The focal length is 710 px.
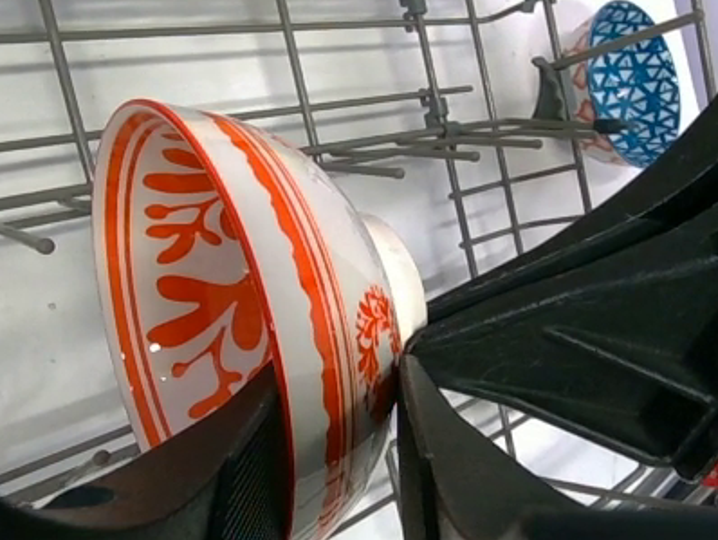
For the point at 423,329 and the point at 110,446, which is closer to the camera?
the point at 423,329

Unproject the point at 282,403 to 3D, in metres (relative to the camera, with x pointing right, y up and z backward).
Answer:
(-0.013, -0.023, -0.122)

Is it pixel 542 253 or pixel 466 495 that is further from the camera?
pixel 542 253

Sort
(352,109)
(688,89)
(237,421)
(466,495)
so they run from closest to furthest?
1. (466,495)
2. (237,421)
3. (352,109)
4. (688,89)

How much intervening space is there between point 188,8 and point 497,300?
0.240 m

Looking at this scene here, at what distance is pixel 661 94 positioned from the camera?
52.2cm

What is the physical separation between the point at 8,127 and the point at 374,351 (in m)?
0.226

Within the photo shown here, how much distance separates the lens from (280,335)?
12.0 cm

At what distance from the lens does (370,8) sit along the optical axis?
40.7 centimetres

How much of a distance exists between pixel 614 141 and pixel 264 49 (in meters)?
0.254

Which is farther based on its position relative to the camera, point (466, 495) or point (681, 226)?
point (681, 226)

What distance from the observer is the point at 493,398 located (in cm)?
18.4

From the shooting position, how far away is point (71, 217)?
0.987 ft

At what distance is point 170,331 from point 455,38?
0.318 meters

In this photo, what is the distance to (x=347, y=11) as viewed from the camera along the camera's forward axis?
396mm

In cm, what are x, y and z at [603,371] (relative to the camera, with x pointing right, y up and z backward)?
(6.4, -2.7, -18.3)

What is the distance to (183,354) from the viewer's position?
20.6 cm

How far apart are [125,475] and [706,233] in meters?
0.139

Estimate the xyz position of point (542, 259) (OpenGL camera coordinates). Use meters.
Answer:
(0.046, 0.003, -0.178)

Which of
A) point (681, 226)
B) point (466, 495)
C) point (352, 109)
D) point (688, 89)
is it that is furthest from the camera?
point (688, 89)

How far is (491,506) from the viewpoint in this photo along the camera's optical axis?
7.2 centimetres

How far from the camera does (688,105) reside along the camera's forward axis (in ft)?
2.100

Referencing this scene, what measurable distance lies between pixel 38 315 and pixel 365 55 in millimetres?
225
